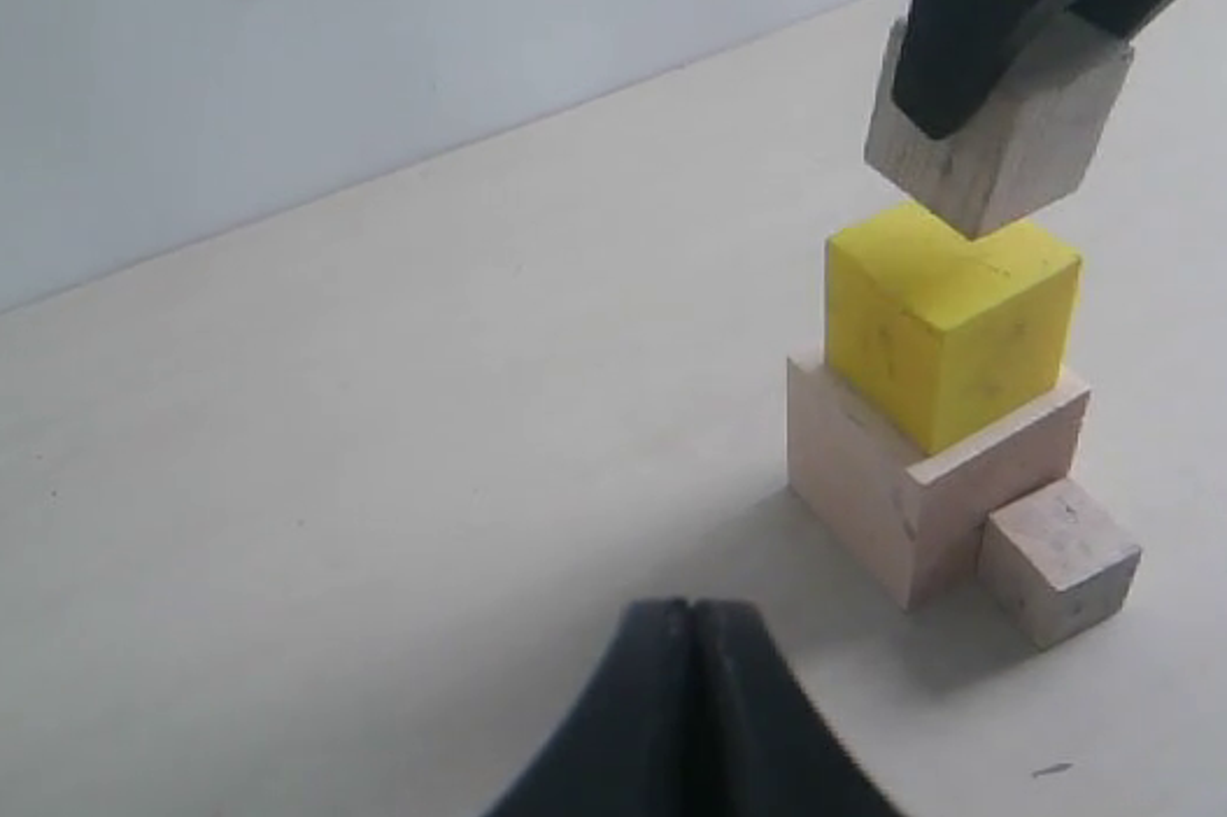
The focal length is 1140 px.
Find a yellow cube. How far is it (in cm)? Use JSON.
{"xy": [951, 327], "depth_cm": 35.2}
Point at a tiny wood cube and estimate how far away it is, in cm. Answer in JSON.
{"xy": [1058, 562], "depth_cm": 41.2}
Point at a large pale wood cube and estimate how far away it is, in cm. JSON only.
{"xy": [904, 508], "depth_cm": 40.6}
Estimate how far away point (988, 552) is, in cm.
43.9
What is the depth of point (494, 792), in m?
0.407
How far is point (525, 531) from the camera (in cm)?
48.7
